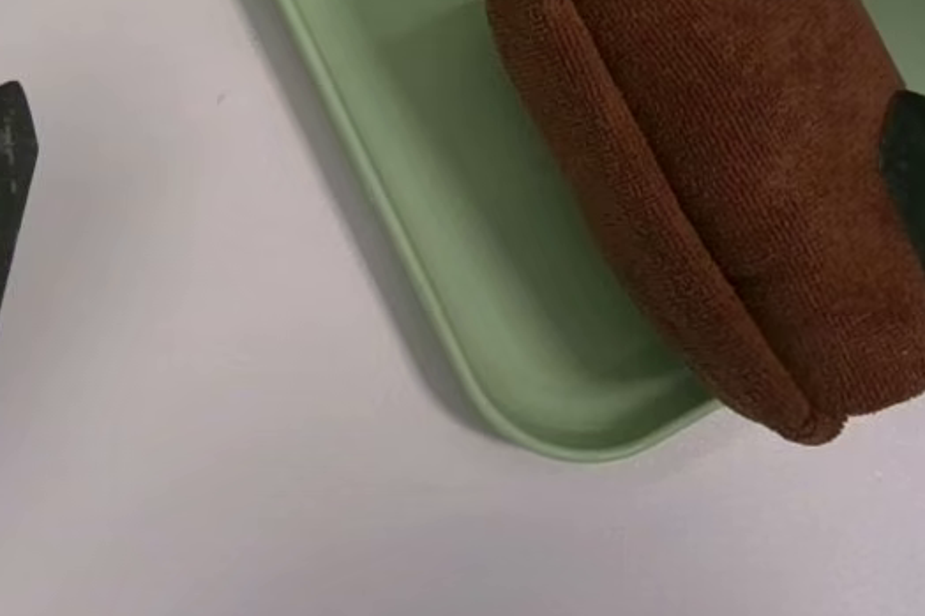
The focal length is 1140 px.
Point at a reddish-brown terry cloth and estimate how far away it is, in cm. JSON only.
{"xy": [689, 45], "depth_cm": 22.6}
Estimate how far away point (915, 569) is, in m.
0.290
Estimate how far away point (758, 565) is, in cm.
28.4
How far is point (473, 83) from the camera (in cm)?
28.3
